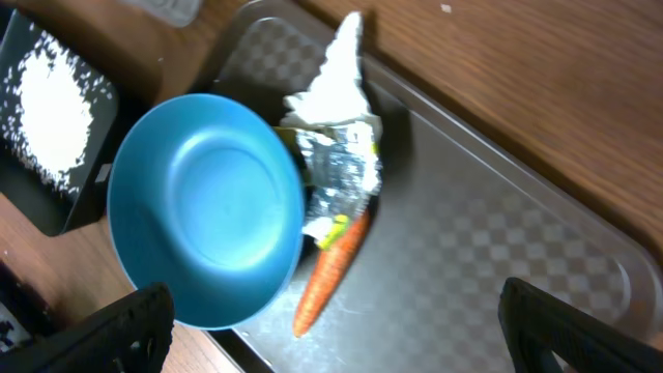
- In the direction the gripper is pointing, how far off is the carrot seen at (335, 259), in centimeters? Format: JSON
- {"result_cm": 15.2}
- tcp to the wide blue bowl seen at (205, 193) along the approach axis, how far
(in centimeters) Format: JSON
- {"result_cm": 22.7}
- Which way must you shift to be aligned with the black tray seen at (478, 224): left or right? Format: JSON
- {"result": "right"}
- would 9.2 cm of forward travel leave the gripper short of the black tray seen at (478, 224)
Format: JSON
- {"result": true}
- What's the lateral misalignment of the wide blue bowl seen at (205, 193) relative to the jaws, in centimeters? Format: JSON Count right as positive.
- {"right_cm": -12.3}
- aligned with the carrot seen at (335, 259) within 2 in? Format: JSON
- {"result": false}
